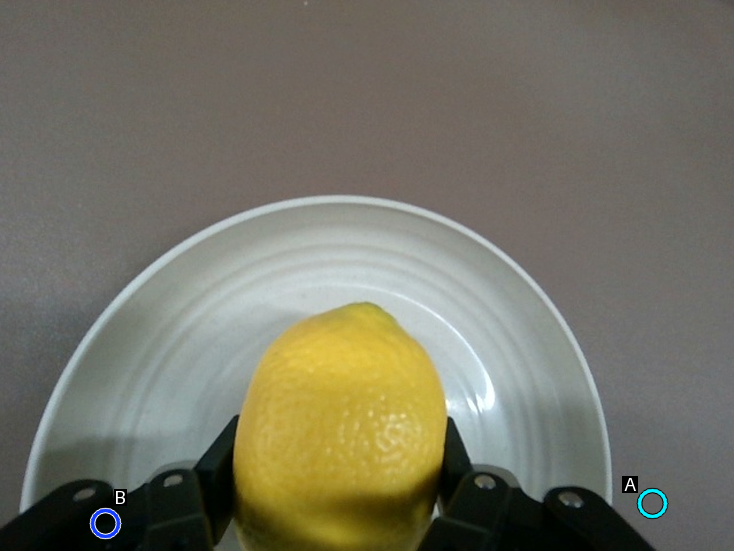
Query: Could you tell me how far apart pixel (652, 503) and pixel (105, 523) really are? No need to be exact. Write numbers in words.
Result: Twenty-two centimetres.
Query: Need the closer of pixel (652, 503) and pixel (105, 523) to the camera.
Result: Pixel (105, 523).
